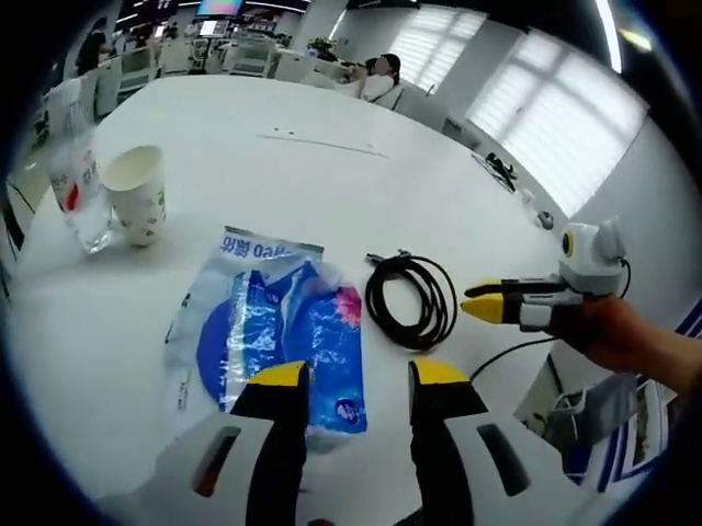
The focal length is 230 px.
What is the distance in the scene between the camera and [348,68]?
2339mm

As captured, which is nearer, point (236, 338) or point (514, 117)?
point (236, 338)

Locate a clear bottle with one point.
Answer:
(77, 181)

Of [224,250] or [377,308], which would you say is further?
[377,308]

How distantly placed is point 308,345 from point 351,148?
43.0 centimetres

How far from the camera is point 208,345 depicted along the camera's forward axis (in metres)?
0.140

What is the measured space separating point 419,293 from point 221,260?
223 mm

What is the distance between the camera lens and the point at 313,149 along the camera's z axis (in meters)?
0.395

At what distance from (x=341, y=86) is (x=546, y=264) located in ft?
7.168

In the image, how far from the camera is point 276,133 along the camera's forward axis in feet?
1.260

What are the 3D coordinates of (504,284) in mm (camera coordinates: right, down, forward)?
(168, 26, 230)

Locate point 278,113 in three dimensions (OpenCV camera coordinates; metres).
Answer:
(-0.193, -0.355, 0.450)

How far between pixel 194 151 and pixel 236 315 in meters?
0.286

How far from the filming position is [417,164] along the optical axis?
0.576 metres

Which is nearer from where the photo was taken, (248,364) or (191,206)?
(248,364)

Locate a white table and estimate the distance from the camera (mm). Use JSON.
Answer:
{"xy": [329, 119], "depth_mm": 538}

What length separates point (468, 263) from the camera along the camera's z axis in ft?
1.257

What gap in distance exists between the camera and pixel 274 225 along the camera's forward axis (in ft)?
0.821

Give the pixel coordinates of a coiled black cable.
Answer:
(411, 300)

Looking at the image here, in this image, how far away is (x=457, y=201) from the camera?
0.550 metres

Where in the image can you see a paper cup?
(134, 193)
